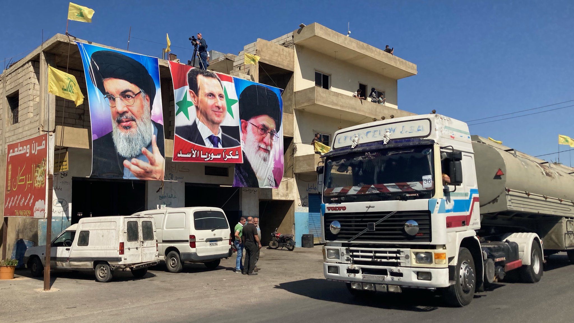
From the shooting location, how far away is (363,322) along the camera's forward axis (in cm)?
725

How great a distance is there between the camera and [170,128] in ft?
70.5

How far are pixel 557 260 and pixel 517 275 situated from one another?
730 cm

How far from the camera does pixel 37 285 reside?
12.2 metres

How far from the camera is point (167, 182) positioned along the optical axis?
2027 cm

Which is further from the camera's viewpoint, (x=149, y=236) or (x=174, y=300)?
(x=149, y=236)

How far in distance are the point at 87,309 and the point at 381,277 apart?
567cm

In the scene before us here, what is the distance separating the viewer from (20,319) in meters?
8.09

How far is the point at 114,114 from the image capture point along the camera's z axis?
16562 millimetres

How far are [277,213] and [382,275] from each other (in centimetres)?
1864

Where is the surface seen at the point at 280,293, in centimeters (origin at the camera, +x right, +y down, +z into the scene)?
(-16, 303, 1048)

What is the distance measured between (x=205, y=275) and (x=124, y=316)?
19.8ft

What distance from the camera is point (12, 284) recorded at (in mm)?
12328

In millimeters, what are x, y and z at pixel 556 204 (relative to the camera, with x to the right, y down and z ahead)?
(7687, 1220, 12992)

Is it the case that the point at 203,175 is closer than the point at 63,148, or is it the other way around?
the point at 63,148

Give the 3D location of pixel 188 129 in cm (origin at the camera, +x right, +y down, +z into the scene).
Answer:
(-400, -129, 1855)

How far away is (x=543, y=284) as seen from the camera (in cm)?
1127

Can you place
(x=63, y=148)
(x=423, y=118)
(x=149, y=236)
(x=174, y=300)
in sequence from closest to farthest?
(x=423, y=118)
(x=174, y=300)
(x=149, y=236)
(x=63, y=148)

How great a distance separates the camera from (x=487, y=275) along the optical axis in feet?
31.0

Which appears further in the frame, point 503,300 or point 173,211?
point 173,211

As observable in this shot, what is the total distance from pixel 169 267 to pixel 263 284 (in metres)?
4.49

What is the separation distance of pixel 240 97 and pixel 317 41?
760 centimetres

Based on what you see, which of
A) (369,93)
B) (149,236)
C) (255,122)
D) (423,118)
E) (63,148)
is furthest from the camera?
(369,93)
